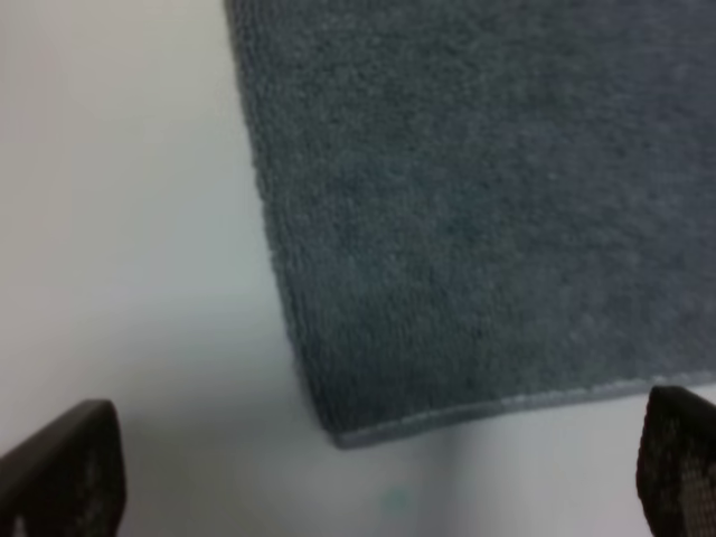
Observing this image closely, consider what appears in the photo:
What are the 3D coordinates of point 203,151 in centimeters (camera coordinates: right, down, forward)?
(-3.6, -2.7, 15.8)

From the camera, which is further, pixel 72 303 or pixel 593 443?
pixel 593 443

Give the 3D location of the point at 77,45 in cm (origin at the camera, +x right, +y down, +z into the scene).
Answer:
(-6.0, -4.8, 14.7)

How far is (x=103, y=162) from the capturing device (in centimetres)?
15.6

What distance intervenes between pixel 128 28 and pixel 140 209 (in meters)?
0.040

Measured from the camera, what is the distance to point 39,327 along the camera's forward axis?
0.167m

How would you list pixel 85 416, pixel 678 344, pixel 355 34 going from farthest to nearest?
1. pixel 678 344
2. pixel 355 34
3. pixel 85 416

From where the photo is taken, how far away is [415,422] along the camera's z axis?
19.1 centimetres

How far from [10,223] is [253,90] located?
0.064m

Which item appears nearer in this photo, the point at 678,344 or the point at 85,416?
the point at 85,416

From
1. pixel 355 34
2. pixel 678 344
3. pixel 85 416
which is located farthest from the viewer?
pixel 678 344

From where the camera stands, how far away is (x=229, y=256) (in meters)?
0.168

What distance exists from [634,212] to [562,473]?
0.084 metres

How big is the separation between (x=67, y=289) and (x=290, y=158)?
2.46 inches

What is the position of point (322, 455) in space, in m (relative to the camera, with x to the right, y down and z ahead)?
(-0.011, 0.052, 0.192)

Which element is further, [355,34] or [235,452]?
[235,452]

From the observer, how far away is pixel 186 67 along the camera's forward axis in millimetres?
152

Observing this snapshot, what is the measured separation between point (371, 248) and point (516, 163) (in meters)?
0.040

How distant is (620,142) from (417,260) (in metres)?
0.056

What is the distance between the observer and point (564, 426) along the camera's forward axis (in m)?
0.201

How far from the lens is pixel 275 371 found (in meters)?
0.181

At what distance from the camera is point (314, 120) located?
0.153 meters

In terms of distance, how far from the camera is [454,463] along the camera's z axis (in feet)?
0.655
